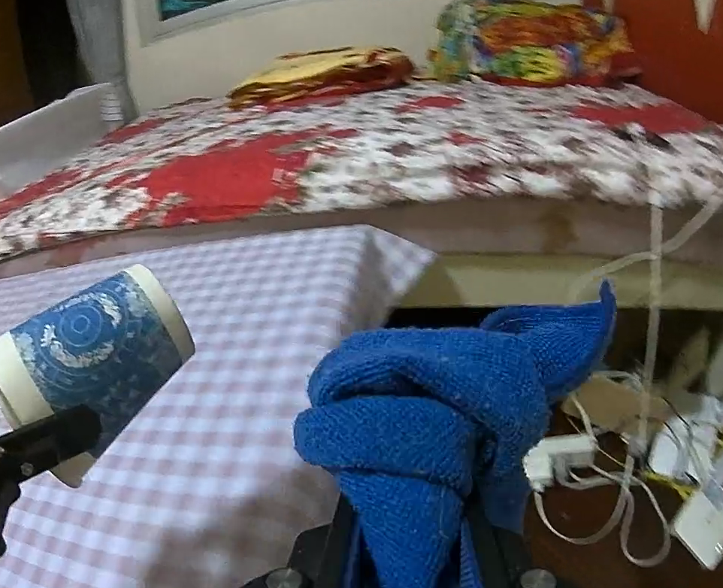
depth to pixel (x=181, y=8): 192.6 cm.
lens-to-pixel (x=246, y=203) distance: 65.1 cm.
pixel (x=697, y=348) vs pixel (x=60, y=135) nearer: Pixel (x=697, y=348).
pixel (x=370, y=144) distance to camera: 65.1 cm.
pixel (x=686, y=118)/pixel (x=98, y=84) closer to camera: Pixel (x=686, y=118).
